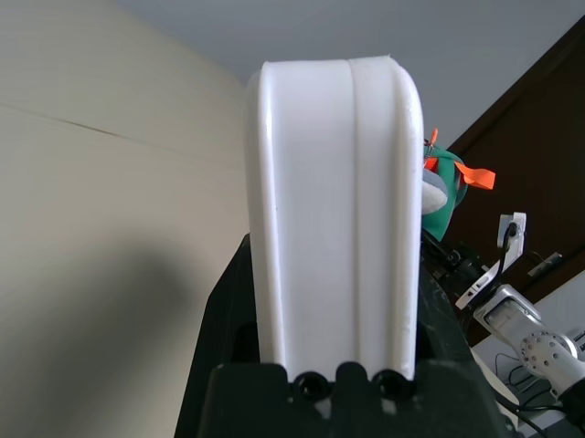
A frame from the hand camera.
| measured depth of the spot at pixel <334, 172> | 6 cm |
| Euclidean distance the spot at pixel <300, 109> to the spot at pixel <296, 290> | 3 cm |
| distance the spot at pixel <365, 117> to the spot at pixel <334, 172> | 1 cm |
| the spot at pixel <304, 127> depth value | 6 cm |
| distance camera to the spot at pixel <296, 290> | 6 cm |
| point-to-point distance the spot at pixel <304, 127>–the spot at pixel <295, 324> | 4 cm |
